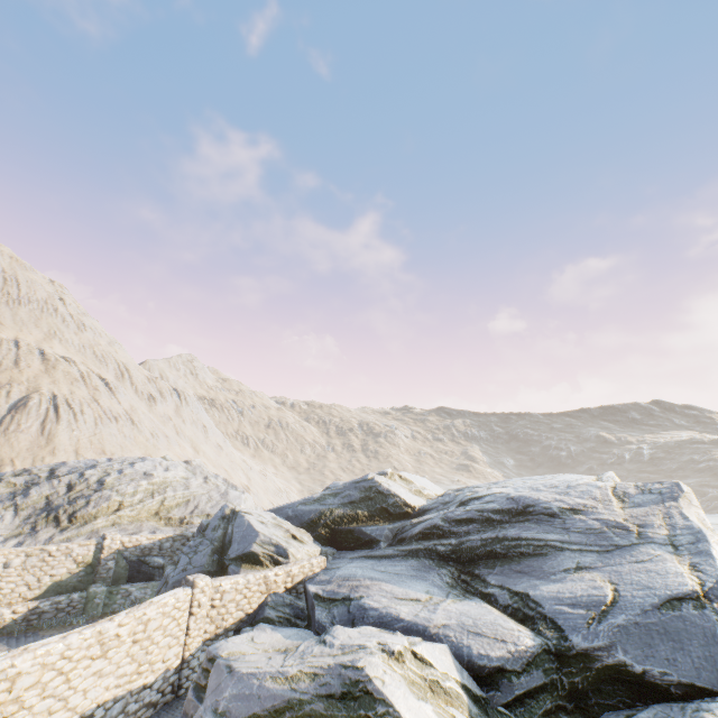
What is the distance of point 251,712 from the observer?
6.95 metres

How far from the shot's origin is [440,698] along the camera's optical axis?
307 inches

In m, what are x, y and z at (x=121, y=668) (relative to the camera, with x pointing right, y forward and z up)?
(-6.48, 9.80, -8.44)

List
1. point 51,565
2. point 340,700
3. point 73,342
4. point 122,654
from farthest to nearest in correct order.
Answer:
point 73,342
point 51,565
point 122,654
point 340,700

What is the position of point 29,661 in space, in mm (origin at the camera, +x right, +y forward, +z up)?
(-7255, 7910, -6662)

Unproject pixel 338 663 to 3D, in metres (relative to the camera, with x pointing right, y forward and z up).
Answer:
(-0.43, 7.49, -6.35)

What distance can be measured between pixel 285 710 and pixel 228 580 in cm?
716

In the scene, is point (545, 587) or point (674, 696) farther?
point (545, 587)

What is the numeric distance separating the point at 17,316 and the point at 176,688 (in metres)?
81.5

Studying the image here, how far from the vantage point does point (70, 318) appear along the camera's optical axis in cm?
7800

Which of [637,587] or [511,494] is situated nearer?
[637,587]

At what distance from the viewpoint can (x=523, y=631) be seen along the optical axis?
9.41 meters

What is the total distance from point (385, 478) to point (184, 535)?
12.0 m

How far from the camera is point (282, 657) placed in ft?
28.5

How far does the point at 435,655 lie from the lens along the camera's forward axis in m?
8.58

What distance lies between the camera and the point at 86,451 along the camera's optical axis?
47.0 metres

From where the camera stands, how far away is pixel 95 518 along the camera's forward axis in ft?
71.3

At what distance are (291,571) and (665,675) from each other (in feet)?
40.0

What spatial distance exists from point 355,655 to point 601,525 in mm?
10386

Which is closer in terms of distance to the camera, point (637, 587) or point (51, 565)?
point (637, 587)

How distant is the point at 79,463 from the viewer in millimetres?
27953

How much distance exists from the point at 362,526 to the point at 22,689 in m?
13.8

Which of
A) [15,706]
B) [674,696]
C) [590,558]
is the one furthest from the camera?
[590,558]
